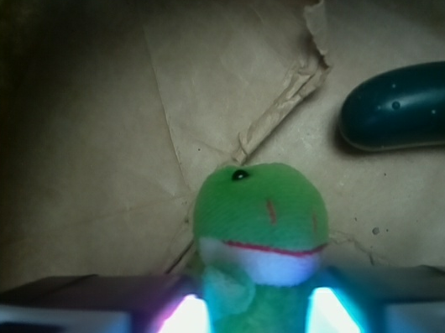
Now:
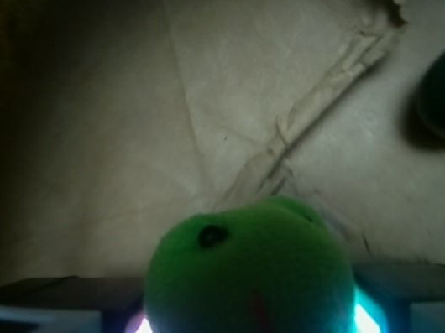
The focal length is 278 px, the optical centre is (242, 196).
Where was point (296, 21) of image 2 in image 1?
[252, 59]
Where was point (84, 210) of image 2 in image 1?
[76, 212]
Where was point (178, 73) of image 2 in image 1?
[159, 97]
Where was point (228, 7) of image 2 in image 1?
[199, 46]
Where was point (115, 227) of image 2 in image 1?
[105, 225]
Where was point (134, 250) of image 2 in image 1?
[123, 243]
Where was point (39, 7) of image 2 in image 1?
[30, 34]
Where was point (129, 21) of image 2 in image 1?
[116, 52]
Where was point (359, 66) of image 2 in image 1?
[298, 97]
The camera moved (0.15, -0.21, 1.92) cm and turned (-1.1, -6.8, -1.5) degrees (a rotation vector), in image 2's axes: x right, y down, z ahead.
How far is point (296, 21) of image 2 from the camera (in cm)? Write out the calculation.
Same point in image 1: (252, 59)
Lens distortion: too large to triangulate
Depth ≈ 6.4 cm
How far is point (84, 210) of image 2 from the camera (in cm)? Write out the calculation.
Same point in image 1: (76, 212)
Lens distortion: too large to triangulate
Depth ≈ 8.4 cm
